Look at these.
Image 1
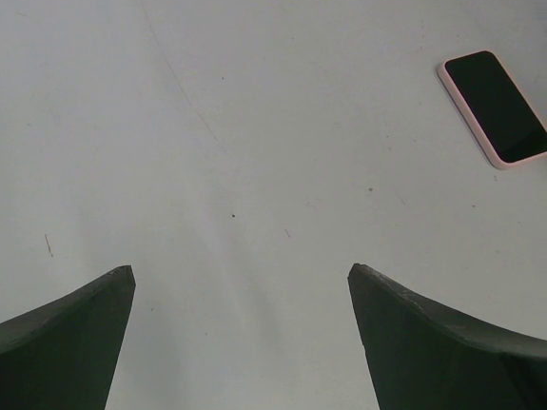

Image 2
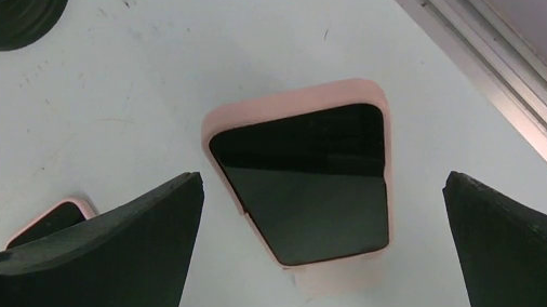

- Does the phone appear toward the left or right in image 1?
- Right
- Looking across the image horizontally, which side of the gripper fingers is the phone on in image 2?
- Left
